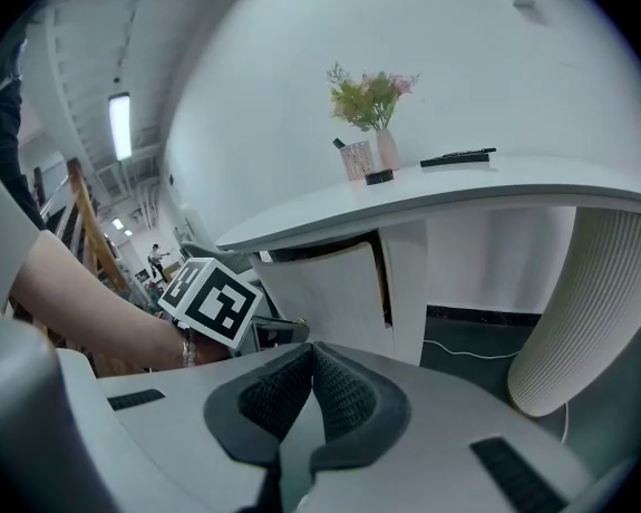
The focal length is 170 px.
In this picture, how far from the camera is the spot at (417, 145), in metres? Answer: Depth: 0.516 metres.
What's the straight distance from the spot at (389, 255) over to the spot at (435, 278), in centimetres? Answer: ~63.0 centimetres
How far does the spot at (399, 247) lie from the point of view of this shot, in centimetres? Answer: Somewhere near 26.7 centimetres.
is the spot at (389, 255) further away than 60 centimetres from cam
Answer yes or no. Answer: no
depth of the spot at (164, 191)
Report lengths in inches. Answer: Its depth is about 107.5 inches.
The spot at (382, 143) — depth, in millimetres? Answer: Somewhere near 448 millimetres.
